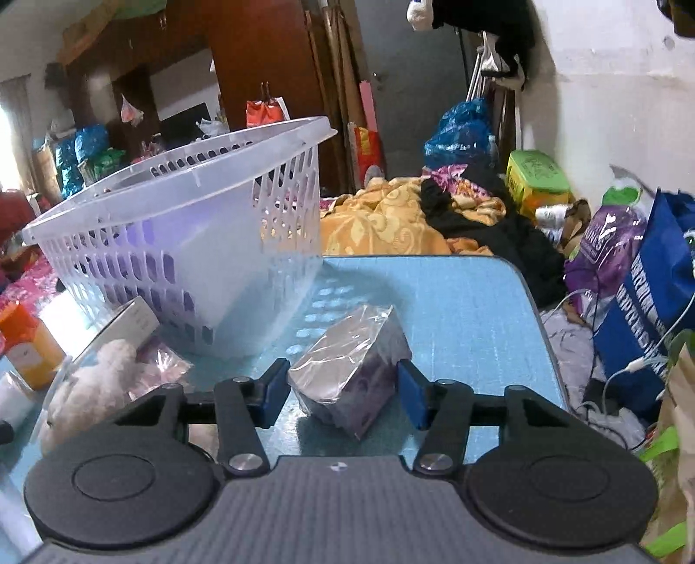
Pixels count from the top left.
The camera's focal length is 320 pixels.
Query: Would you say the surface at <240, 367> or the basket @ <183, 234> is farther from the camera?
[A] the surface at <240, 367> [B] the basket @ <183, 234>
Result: [A]
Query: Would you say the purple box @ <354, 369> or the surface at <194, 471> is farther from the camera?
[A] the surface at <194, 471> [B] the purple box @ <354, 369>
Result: [B]
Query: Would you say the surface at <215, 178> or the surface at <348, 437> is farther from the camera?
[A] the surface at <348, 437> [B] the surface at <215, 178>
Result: [A]
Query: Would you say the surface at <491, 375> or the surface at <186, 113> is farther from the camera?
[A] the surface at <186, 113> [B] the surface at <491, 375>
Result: [A]
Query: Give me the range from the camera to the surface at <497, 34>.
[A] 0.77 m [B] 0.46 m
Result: [A]
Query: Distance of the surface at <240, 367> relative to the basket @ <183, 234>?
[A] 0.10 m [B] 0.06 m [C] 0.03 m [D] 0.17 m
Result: [A]
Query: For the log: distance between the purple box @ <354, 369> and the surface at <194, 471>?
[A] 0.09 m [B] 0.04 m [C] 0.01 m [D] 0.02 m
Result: [A]
